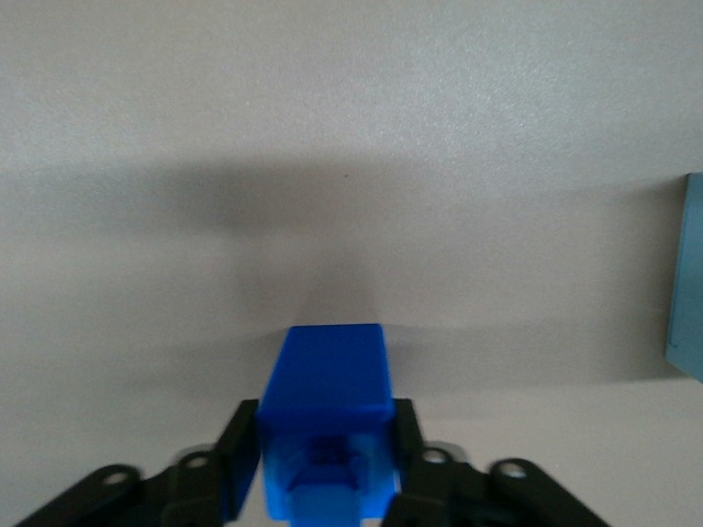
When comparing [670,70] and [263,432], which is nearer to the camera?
[263,432]

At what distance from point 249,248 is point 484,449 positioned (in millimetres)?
157

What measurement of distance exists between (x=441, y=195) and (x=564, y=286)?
72 millimetres

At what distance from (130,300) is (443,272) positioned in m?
0.146

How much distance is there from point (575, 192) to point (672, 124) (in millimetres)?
48

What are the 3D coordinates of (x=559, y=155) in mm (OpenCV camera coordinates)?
(87, -47, 181)

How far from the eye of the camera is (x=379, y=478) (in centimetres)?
13.0

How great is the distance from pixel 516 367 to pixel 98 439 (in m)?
0.216

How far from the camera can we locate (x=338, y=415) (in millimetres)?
132

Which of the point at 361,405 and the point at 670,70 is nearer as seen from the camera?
the point at 361,405

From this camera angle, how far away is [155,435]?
21.6 centimetres

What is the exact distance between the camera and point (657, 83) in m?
0.173

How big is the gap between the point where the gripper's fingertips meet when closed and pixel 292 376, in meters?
0.018

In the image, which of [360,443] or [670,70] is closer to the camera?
[360,443]

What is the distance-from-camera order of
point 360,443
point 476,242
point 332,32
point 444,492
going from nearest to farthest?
point 444,492
point 360,443
point 332,32
point 476,242

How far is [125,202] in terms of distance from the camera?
18.6 cm

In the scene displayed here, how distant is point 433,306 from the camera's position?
0.198m

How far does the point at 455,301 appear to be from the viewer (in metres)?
0.198

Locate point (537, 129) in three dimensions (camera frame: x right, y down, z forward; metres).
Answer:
(0.077, -0.057, 0.178)

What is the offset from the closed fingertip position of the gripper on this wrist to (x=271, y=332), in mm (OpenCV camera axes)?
(-30, -21, 46)

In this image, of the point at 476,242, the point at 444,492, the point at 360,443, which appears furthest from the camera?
the point at 476,242

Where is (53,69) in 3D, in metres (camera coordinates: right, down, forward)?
(-0.124, -0.080, 0.172)

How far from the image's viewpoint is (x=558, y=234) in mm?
189

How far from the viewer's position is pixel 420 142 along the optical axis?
179 mm

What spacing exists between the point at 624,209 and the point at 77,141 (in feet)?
0.787

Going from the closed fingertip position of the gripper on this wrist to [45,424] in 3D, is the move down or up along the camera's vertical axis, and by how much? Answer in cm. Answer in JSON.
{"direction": "down", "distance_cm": 2.9}

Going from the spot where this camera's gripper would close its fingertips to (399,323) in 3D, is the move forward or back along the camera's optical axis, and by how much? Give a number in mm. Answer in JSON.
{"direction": "forward", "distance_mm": 46}
